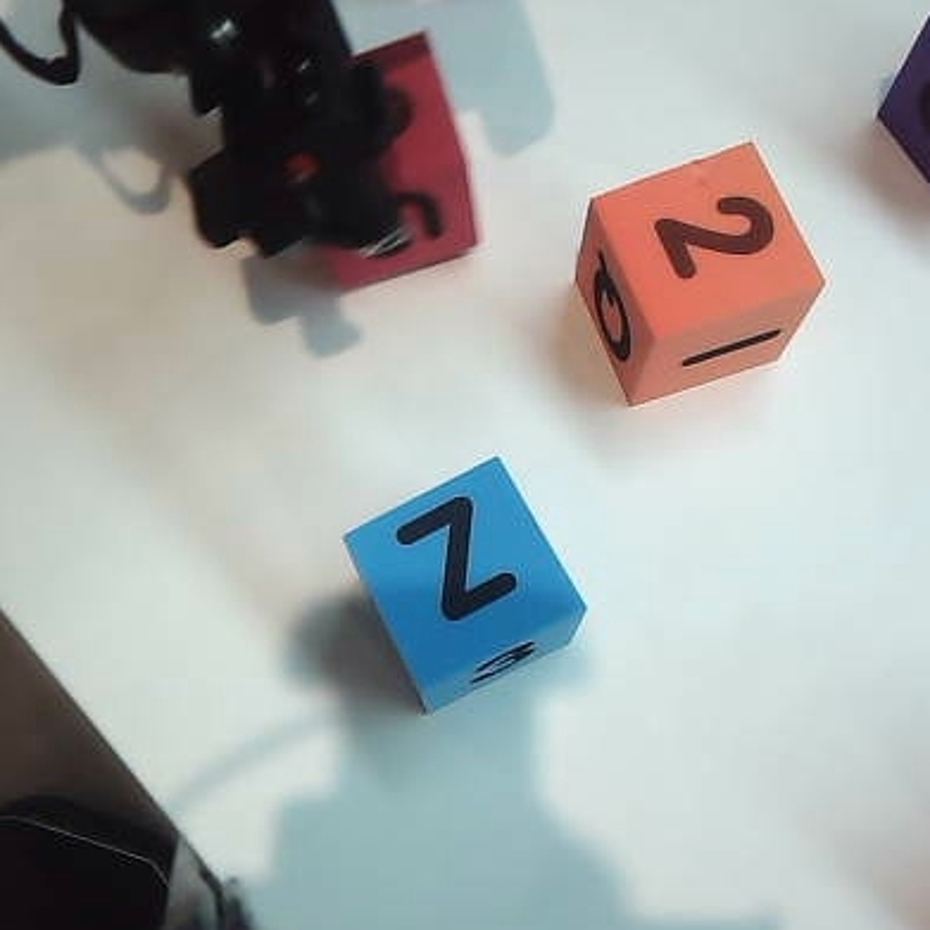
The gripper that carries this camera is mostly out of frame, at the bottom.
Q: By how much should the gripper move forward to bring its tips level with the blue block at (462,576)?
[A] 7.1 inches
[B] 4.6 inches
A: A
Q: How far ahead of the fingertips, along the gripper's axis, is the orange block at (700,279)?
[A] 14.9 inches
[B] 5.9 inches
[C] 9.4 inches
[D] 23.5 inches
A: C
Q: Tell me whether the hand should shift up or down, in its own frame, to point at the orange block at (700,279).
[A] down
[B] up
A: A
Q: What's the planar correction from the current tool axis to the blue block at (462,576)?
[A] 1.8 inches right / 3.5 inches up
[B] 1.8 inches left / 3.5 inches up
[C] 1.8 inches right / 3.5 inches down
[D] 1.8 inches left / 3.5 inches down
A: C
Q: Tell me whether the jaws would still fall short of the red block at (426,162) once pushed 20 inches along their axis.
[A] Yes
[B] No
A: B
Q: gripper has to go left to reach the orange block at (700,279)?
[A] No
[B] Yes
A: A
